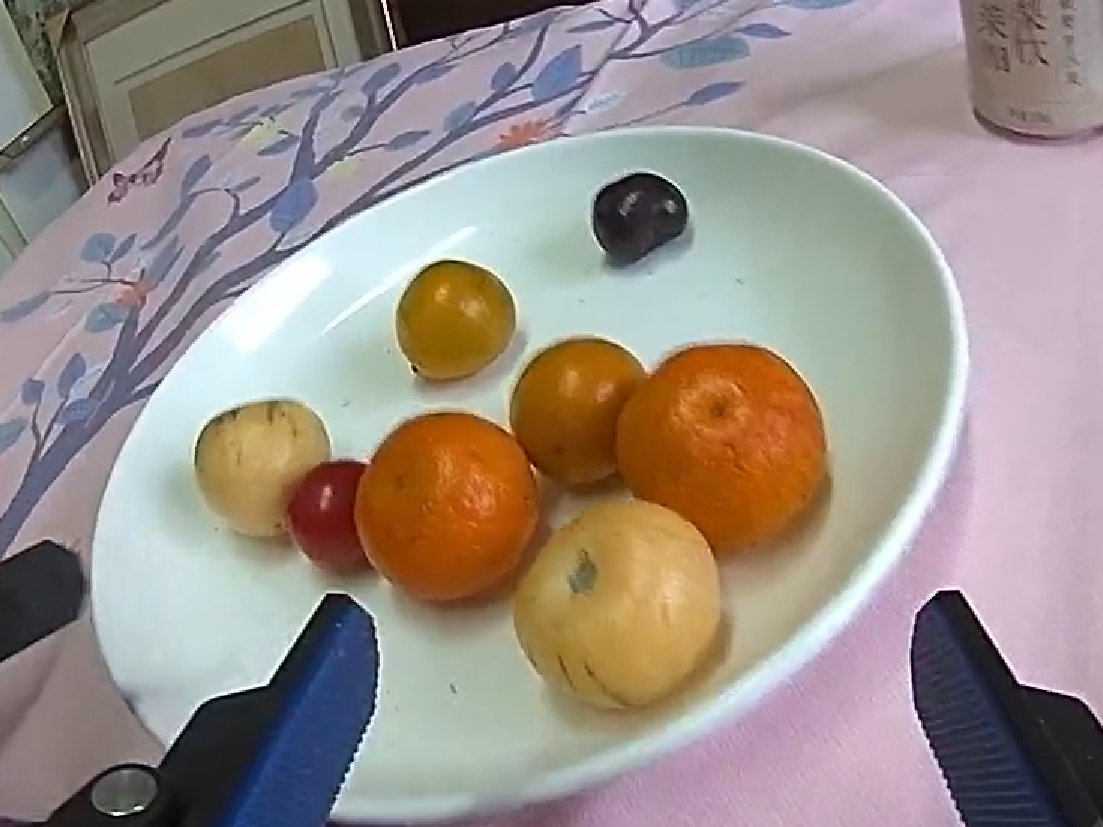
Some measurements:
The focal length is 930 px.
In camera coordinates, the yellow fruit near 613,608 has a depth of 18 cm.
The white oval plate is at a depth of 28 cm.
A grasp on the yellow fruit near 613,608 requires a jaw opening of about 4 cm.
